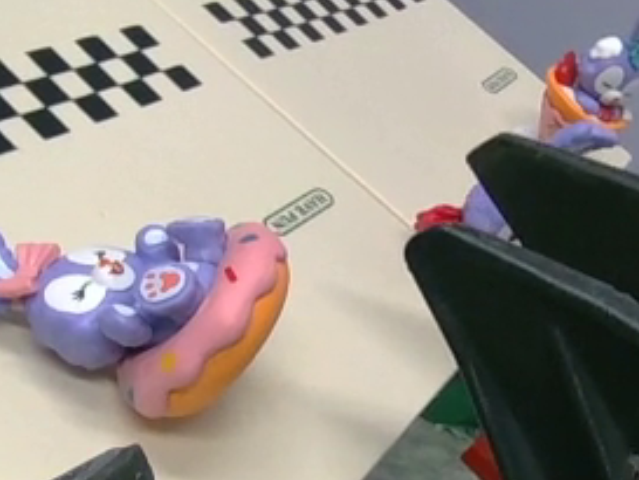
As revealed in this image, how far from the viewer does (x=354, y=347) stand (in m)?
0.33

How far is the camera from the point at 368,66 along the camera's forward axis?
482mm

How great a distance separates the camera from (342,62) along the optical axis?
0.47 metres

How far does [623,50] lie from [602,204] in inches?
9.74

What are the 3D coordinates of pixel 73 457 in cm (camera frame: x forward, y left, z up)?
(24.2, 6.4, -5.7)

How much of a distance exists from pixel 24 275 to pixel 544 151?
14.1 centimetres

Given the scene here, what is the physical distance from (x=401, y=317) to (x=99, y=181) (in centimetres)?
11.8

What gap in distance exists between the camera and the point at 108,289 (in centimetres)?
24.7

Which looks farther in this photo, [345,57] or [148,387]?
[345,57]

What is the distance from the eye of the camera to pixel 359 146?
1.384 ft

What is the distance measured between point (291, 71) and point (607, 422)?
0.943ft

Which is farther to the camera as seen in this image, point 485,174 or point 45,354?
point 45,354

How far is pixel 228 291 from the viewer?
0.23 meters

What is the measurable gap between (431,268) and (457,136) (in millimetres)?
288

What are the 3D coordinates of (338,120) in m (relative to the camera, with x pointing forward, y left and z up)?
(0.429, -0.010, 0.053)

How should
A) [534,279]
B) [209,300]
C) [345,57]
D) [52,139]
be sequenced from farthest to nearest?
[345,57] → [52,139] → [209,300] → [534,279]

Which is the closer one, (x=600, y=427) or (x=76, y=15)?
(x=600, y=427)

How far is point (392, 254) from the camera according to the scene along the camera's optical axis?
375 millimetres

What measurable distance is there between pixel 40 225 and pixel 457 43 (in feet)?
1.08

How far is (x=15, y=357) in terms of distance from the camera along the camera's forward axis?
0.26 meters

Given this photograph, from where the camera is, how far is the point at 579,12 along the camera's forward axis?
78.5 centimetres

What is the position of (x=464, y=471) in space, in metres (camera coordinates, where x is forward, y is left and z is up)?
(0.936, -0.152, -0.243)

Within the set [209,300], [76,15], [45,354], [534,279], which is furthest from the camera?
[76,15]
